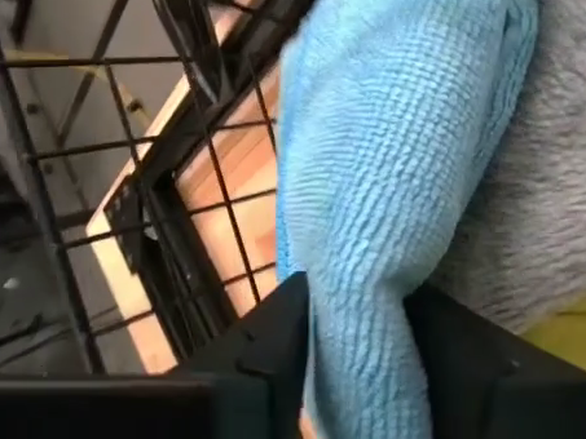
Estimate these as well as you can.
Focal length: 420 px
The Euclidean distance from the turquoise blue towel seen at (355, 333) to point (477, 393) measures 2.3 cm.
Comparing how far point (477, 393) and point (406, 71) are from the camera, the farther is point (406, 71).
The depth of point (467, 332) is 7.0 cm.
Comparing point (139, 44) with point (444, 111), the object at greater depth is point (139, 44).
In the comparison between point (164, 367) and point (431, 119), the closer to the camera is point (431, 119).
